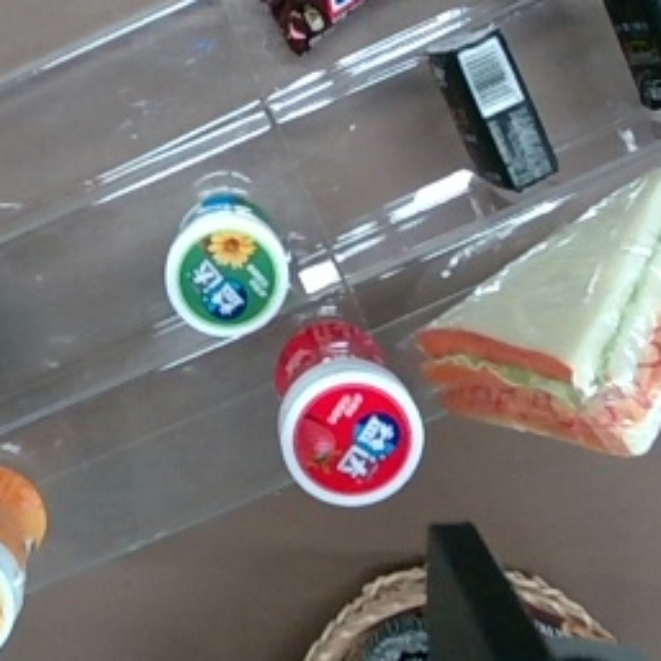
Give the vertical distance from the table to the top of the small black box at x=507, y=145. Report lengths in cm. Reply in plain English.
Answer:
Measured up from the table, the highest point of the small black box at x=507, y=145 is at 14.3 cm.
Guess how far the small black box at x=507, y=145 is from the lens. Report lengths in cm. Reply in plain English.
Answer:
The small black box at x=507, y=145 sits 45.3 cm from the camera.
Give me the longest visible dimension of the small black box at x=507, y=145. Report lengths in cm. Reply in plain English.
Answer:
At full length, the small black box at x=507, y=145 measures close to 7.2 cm.
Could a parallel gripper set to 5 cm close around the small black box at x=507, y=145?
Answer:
yes
